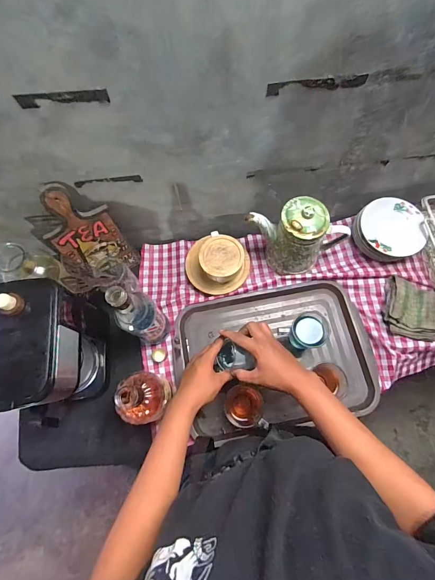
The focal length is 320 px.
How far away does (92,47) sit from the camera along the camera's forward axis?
35.1 centimetres

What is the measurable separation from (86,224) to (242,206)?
34.1 centimetres

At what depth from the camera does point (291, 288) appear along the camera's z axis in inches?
30.34

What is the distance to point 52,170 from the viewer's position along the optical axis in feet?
1.80

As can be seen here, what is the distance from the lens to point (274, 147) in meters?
0.55

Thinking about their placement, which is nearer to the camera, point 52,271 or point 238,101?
point 238,101

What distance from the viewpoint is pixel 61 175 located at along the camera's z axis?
559mm

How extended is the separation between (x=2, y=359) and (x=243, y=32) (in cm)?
56.2

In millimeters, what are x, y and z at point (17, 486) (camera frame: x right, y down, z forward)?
(-781, 753, 1336)

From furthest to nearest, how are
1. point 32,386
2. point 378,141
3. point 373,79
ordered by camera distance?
point 378,141 > point 32,386 > point 373,79

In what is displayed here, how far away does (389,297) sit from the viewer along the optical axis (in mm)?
721

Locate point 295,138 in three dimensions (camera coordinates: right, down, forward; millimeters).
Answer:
(139, -270, 529)

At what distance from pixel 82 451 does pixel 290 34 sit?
0.82 meters

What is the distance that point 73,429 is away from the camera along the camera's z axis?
27.66 inches

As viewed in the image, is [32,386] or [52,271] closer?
[32,386]

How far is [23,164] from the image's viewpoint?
52.6 centimetres

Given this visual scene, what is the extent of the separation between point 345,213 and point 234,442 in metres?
0.59

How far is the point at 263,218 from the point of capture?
649 mm

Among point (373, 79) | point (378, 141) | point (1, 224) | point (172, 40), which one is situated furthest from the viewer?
point (1, 224)

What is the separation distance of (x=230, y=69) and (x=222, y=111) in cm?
7.0

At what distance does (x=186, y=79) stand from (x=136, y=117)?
98mm

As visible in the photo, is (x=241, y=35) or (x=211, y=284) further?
(x=211, y=284)

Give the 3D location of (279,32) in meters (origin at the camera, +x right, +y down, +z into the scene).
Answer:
(0.075, -0.314, 0.351)
